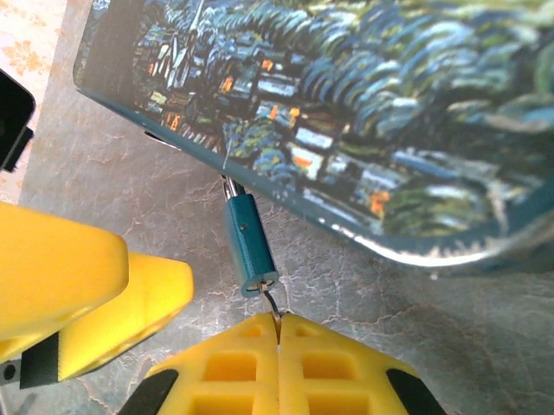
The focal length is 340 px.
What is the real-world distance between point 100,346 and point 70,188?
29.5cm

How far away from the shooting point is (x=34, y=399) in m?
0.324

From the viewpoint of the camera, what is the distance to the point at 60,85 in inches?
19.35

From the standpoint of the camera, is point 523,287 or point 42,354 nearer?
point 523,287

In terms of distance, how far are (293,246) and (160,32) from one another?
90mm

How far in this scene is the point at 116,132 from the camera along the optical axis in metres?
0.302

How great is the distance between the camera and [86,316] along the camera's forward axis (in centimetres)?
13.3

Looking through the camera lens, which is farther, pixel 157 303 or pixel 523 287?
pixel 157 303

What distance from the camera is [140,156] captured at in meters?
0.258

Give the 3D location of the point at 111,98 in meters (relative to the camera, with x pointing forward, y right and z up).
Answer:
(0.105, -0.053, 0.033)

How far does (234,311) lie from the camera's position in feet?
0.518

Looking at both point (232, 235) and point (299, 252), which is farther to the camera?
point (299, 252)

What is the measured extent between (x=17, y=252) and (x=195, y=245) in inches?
4.74

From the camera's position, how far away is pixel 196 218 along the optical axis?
19.3 centimetres

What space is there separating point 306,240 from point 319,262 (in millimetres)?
11

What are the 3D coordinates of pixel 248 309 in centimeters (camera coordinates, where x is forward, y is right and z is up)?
(15.2, -1.5, -4.7)

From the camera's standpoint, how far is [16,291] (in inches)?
2.64

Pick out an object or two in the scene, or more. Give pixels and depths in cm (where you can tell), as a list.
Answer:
- key [272,304]
- starry-night tin [389,112]
- padlock [249,242]: 9.1 cm
